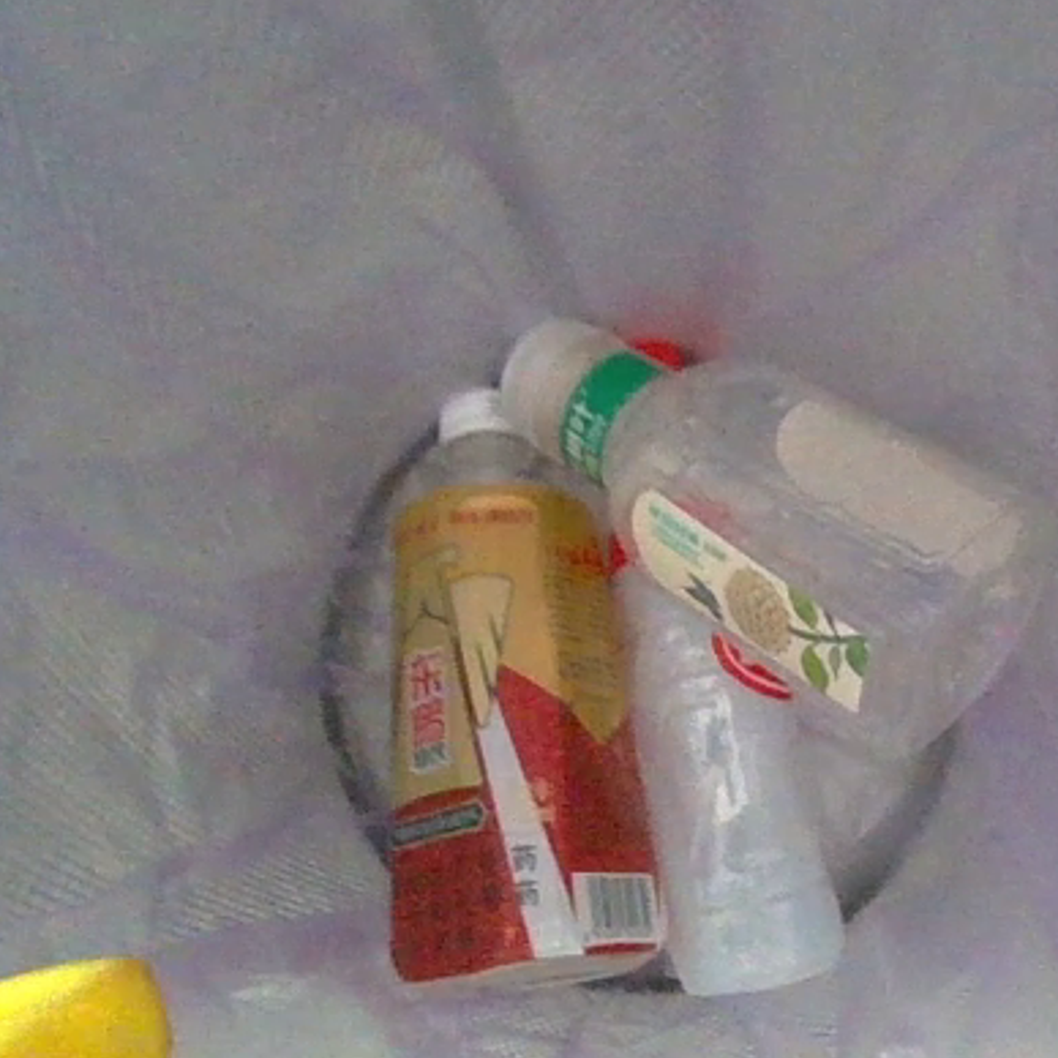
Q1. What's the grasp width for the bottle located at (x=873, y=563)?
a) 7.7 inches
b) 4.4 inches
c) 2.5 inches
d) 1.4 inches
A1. c) 2.5 inches

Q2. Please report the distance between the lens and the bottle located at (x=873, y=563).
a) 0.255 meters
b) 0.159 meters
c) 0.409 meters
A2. a) 0.255 meters

